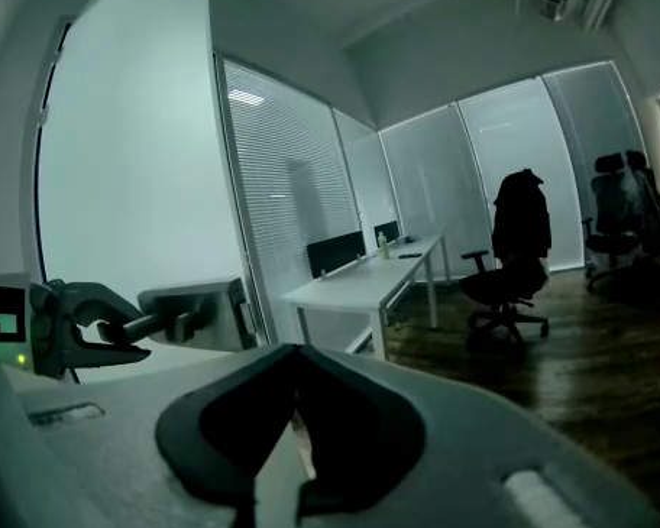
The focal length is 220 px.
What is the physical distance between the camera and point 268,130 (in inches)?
48.41

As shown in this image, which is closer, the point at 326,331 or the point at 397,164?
the point at 326,331

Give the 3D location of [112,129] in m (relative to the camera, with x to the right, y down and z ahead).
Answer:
(-0.878, -0.529, 0.521)

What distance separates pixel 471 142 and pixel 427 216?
1070 mm

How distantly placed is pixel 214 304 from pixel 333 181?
69.11 inches

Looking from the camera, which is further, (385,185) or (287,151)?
(385,185)

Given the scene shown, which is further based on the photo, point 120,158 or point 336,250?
point 336,250

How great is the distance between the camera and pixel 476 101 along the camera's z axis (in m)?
1.990

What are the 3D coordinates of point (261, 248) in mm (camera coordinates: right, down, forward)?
(-378, -84, 1160)

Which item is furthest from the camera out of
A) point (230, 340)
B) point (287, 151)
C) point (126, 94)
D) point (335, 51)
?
point (335, 51)

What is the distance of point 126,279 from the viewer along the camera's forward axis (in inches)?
24.60

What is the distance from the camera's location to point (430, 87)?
83.75 inches

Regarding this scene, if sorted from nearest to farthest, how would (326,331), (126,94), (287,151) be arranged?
(126,94) < (287,151) < (326,331)

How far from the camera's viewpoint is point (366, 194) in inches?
87.57

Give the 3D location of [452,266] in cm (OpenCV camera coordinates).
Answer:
(161.8, 6.6, 277.3)

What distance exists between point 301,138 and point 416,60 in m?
2.202

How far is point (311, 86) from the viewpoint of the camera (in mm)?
1629

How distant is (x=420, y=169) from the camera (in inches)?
103.69

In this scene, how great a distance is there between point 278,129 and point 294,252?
0.868 metres

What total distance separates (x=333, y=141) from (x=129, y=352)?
2.094m

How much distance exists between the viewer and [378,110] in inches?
100.63

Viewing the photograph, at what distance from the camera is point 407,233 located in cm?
298.2

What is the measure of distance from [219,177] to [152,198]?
0.354m
